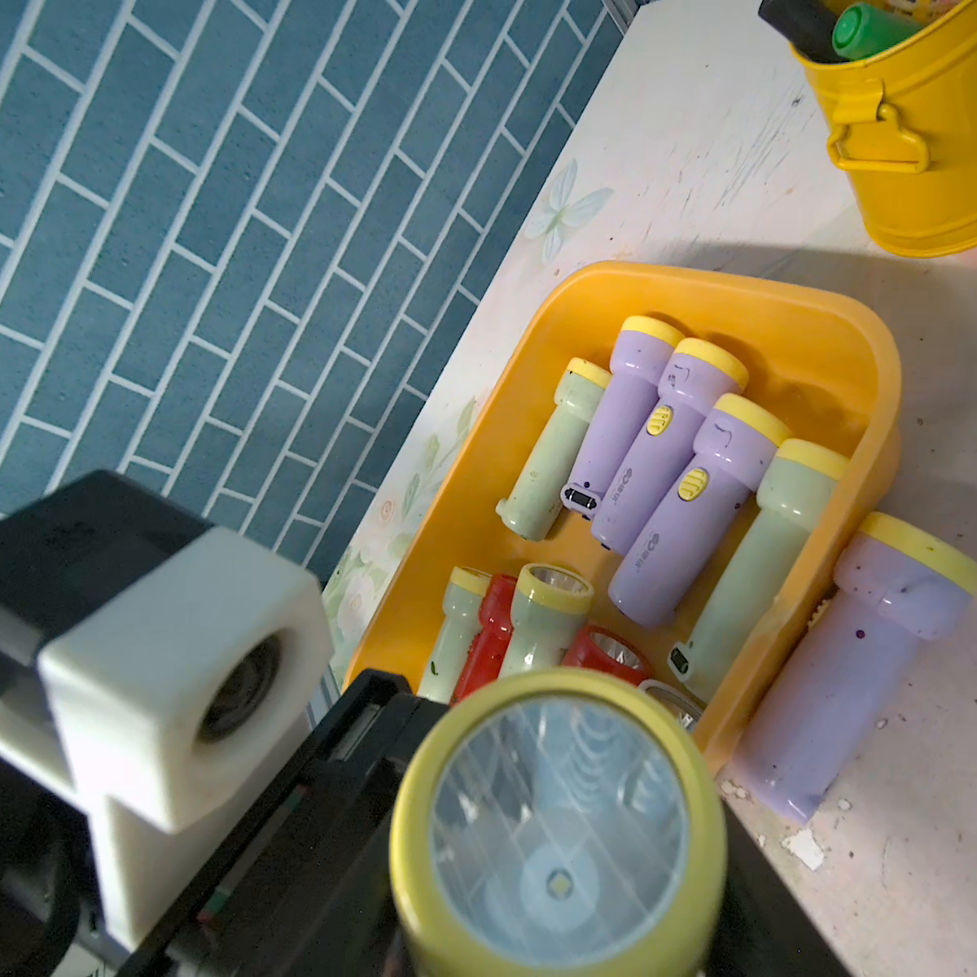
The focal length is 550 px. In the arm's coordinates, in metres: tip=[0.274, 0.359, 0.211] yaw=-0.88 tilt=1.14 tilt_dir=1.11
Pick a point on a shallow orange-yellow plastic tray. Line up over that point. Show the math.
Shallow orange-yellow plastic tray: pixel (812, 343)
Going straight down, the gripper lands at: (870, 833)
Gap right in the image ≈ 0.037 m (as if seen from straight overhead; perspective puts the point's pixel left of the landing spot)
Gap up in the image ≈ 0.191 m
Image right, in the arm's axes = (cos(yaw), sin(yaw)) = (cos(-0.88), sin(-0.88)) = (0.637, -0.771)
Image up, in the arm's axes = (-sin(yaw), cos(yaw)) = (0.771, 0.637)
Move = gap right · image right + gap up · image up = 0.037 · (0.637, -0.771) + 0.191 · (0.771, 0.637) = (0.171, 0.093) m
Goal = tip + move = (0.274, 0.359) + (0.171, 0.093) = (0.445, 0.452) m
Length of the move = √(0.171² + 0.093²) = 0.195 m
Lined up already (within 0.02 m)? 0.195 ≥ 0.02, so no
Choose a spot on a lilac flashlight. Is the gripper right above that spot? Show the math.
Lilac flashlight: pixel (644, 348)
Going straight down, the gripper lands at: (870, 833)
Gap right in the image ≈ -0.047 m
Gap up in the image ≈ 0.238 m
Image right, in the arm's axes = (cos(yaw), sin(yaw)) = (cos(-0.88), sin(-0.88)) = (0.637, -0.771)
Image up, in the arm's axes = (-sin(yaw), cos(yaw)) = (0.771, 0.637)
Move = gap right · image right + gap up · image up = -0.047 · (0.637, -0.771) + 0.238 · (0.771, 0.637) = (0.154, 0.188) m
Goal = tip + move = (0.274, 0.359) + (0.154, 0.188) = (0.428, 0.547) m
Length of the move = √(0.154² + 0.188²) = 0.243 m
Lined up (within 0.02 m)? 0.243 ≥ 0.02, so no
